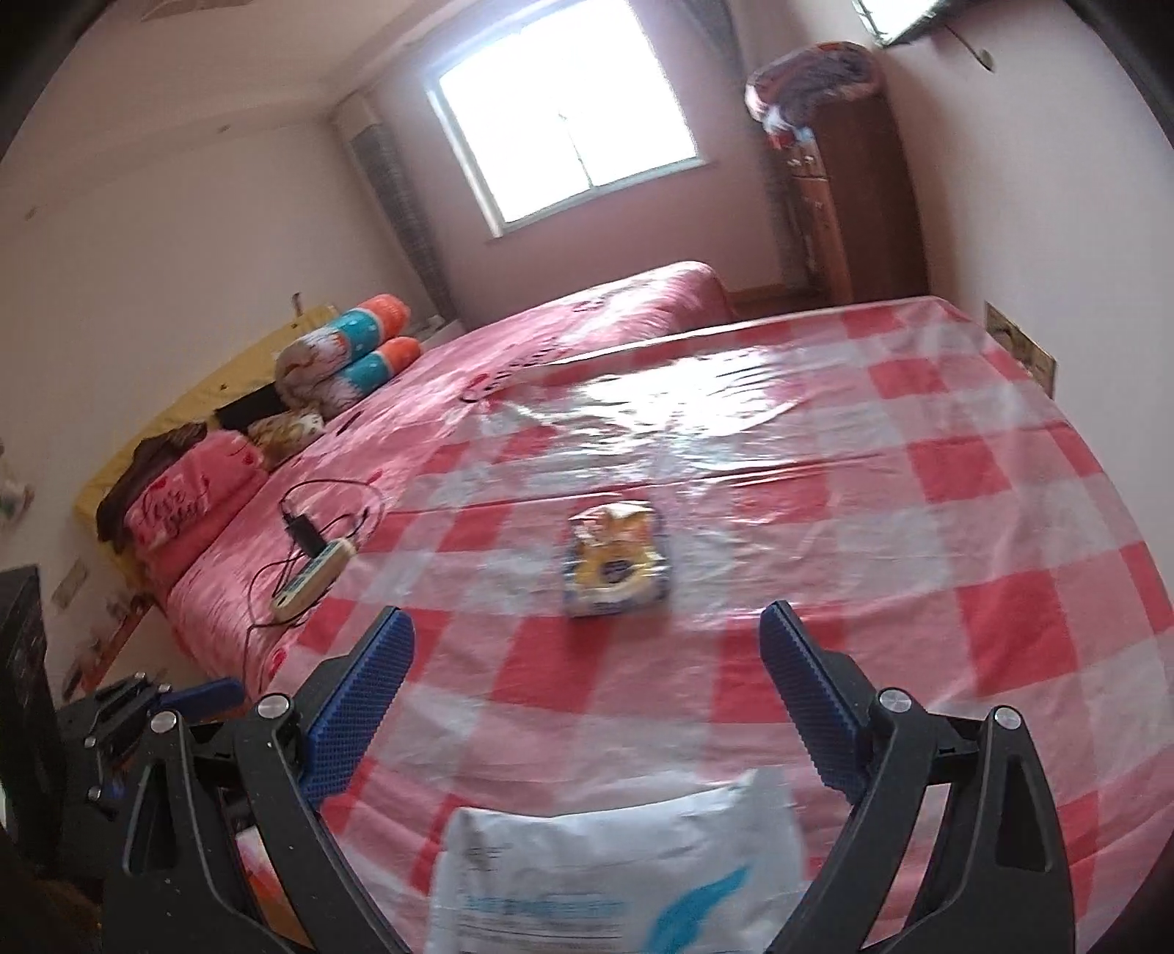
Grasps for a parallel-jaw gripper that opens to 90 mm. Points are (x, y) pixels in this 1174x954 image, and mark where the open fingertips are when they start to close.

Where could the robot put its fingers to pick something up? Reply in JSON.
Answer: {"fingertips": [[554, 575], [680, 539]]}

